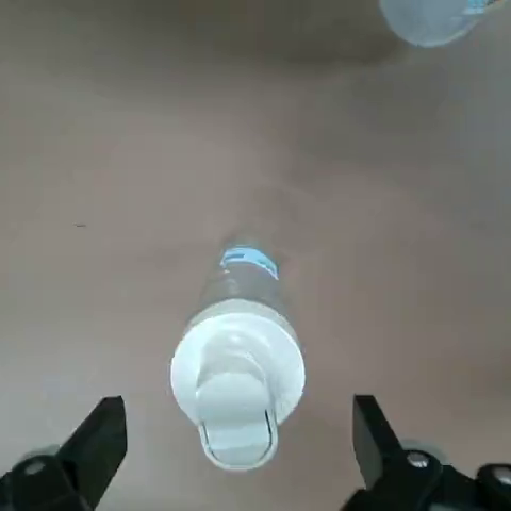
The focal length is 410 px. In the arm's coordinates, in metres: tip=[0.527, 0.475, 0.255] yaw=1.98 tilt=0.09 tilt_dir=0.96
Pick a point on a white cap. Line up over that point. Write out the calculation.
White cap: pixel (236, 362)
Spot straight below the gripper: (242, 401)
Error right in the image ≈ -0.001 m
Error up in the image ≈ 0.017 m
Image right, in the arm's axes = (cos(yaw), sin(yaw)) = (cos(1.98), sin(1.98)) = (-0.398, 0.917)
Image up, in the arm's axes = (-sin(yaw), cos(yaw)) = (-0.917, -0.398)
Move = error right × image right + error up × image up = -0.001 × (-0.398, 0.917) + 0.017 × (-0.917, -0.398) = (-0.015, -0.008) m
New position = tip + move = (0.527, 0.475) + (-0.015, -0.008) = (0.512, 0.467) m
Length of the move = √((-0.015)² + (-0.008)²) = 0.017 m
Lined up before moving (within 0.02 m)? 0.017 < 0.02, so yes
